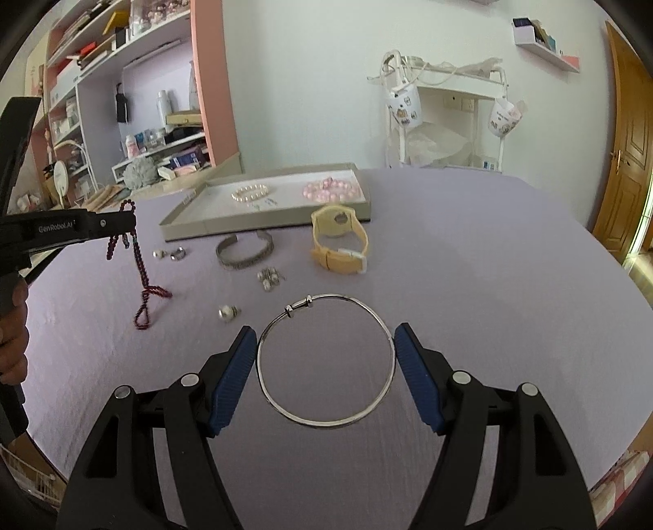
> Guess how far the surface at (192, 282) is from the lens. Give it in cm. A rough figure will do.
24 cm
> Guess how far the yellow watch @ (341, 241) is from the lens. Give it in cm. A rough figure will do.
28 cm
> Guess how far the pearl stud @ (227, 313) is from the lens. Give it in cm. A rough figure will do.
19 cm
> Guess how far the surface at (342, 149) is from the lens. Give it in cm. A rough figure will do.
92 cm
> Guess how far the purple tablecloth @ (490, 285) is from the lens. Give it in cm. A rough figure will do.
20 cm
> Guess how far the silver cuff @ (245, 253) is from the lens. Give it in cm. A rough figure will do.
28 cm
